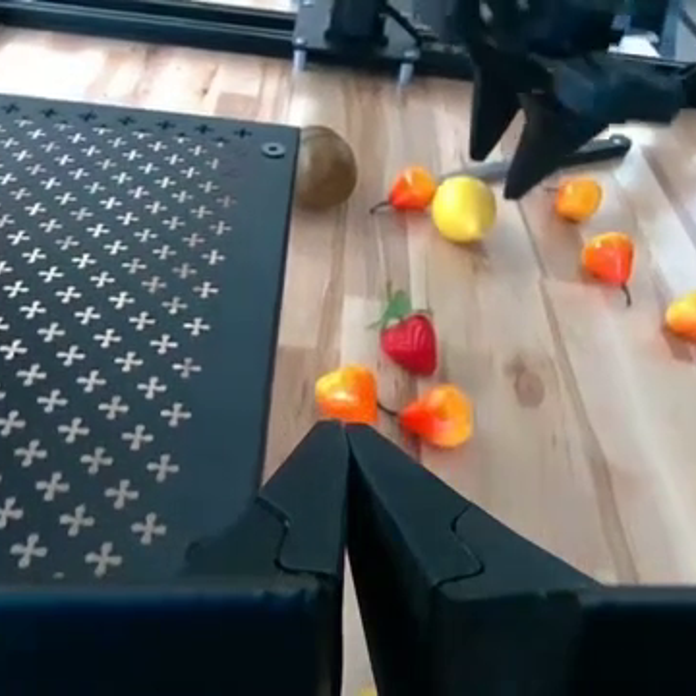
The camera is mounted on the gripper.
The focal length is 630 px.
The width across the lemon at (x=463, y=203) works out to 0.044 m.
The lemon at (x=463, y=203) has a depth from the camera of 0.433 m.
